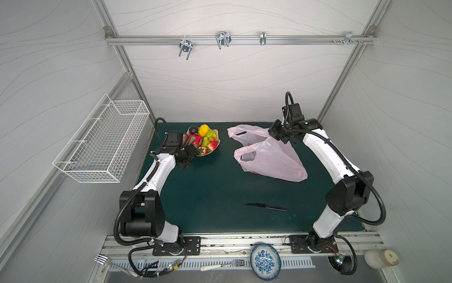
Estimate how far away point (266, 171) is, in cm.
91.2
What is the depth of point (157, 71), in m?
0.970
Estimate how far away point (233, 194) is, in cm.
91.3
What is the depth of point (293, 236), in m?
0.771
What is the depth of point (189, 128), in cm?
112.0
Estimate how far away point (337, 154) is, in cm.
51.6
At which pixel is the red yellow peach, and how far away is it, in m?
(213, 144), 1.030 m
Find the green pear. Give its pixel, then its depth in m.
(205, 143), 1.044 m
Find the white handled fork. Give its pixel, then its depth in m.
(235, 262), 0.714 m
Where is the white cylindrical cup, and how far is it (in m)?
(377, 259), 0.666 m
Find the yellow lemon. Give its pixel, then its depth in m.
(203, 129), 1.096 m
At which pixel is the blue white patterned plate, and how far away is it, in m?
(265, 261), 0.708 m
